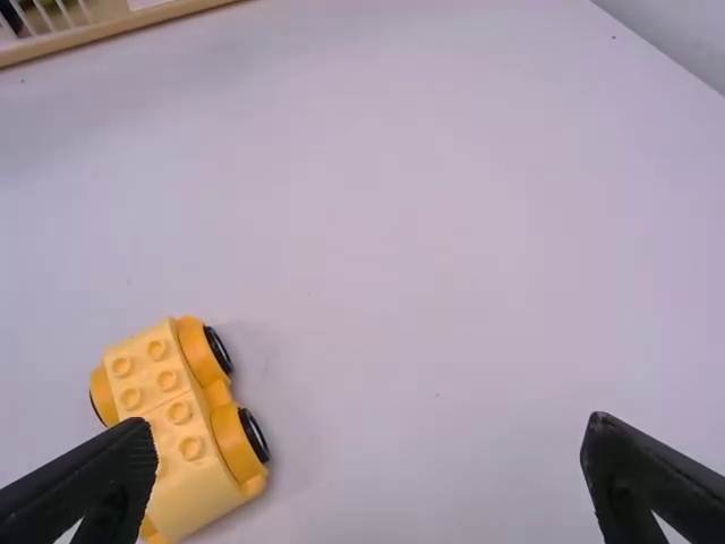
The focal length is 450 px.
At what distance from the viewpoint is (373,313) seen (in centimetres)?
25.0

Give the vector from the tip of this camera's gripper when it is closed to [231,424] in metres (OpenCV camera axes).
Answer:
(-0.058, 0.029, 0.096)

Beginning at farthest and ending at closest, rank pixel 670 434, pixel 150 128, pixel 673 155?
pixel 150 128 > pixel 673 155 > pixel 670 434

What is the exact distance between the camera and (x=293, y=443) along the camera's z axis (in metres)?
0.216

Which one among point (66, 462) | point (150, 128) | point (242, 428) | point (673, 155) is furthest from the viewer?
point (150, 128)

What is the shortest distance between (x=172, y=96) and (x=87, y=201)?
110 mm

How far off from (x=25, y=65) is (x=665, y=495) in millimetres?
499

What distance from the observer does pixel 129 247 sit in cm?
27.7

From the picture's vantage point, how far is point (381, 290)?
25.7 cm

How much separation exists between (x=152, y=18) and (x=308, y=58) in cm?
15.1

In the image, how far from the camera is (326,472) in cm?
21.0

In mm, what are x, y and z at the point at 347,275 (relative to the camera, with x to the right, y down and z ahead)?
(-10, -1, 262)

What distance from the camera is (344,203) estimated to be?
0.950 feet

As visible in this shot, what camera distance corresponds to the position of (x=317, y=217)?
28.4 centimetres

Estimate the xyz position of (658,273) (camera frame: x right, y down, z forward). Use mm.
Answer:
(172, -2, 258)

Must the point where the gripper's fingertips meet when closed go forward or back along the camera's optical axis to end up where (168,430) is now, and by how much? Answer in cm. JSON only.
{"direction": "forward", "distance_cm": 8.8}

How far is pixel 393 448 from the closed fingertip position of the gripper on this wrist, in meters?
0.129

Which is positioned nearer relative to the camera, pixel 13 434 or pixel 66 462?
pixel 66 462

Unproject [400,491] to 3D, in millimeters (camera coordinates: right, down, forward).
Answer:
(17, 99, 205)

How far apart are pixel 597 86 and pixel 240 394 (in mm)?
340

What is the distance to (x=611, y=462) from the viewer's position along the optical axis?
0.083 metres

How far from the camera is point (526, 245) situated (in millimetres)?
270

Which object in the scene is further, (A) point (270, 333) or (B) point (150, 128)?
(B) point (150, 128)

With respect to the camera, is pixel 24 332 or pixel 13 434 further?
pixel 24 332

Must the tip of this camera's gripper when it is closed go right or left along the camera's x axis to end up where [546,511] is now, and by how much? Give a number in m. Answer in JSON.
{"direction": "right", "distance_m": 0.082}

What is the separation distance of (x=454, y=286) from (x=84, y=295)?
0.715ft
